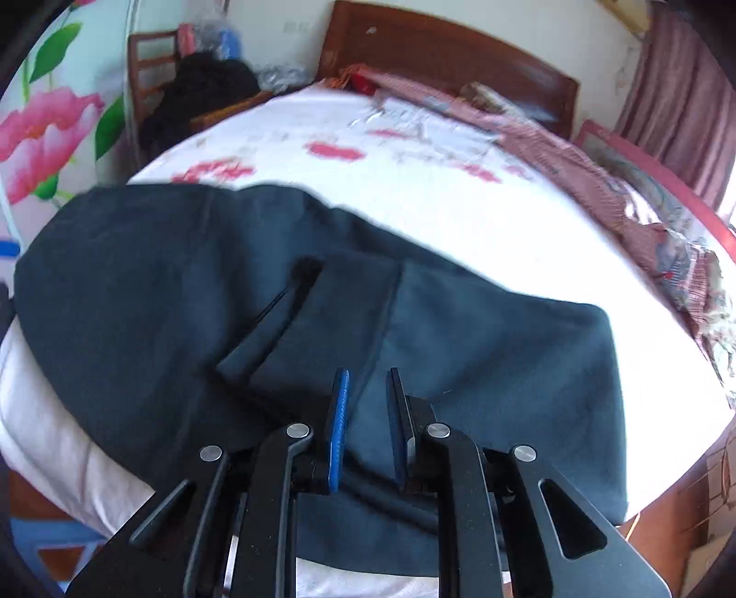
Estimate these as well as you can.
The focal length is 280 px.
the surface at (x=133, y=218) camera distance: 186mm
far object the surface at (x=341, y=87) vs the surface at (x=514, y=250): The surface at (x=341, y=87)
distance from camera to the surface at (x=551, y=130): 1414mm
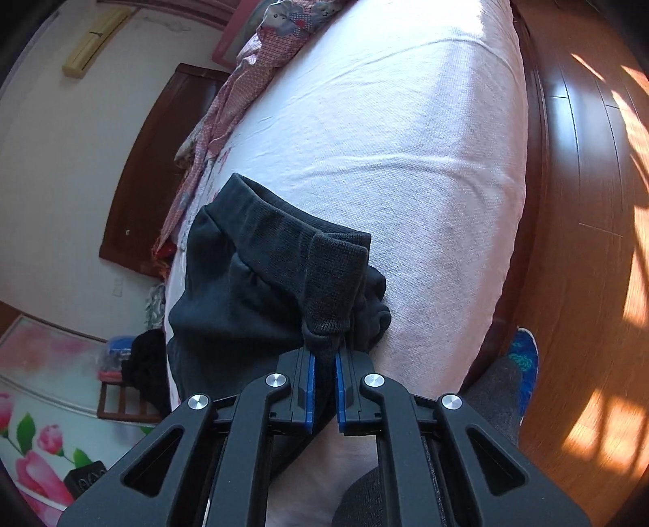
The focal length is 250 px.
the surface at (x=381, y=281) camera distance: 132mm
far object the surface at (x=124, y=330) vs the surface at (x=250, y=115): The surface at (x=124, y=330)
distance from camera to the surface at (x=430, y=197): 129mm
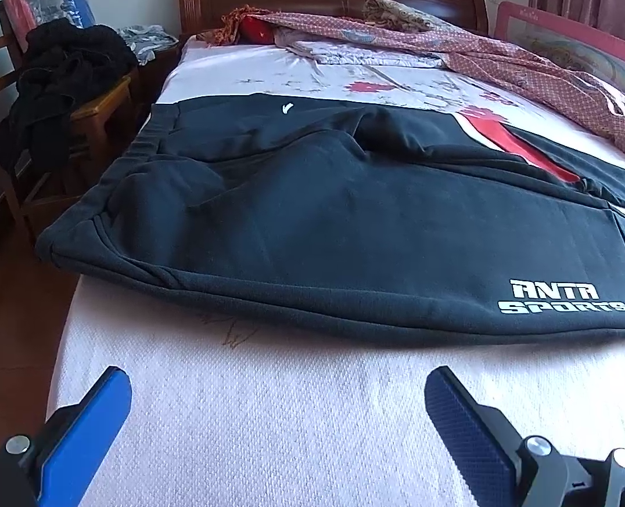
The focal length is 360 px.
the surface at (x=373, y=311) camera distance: 188mm
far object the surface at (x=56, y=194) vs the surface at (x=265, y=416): The surface at (x=56, y=194)
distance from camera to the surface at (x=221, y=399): 157mm
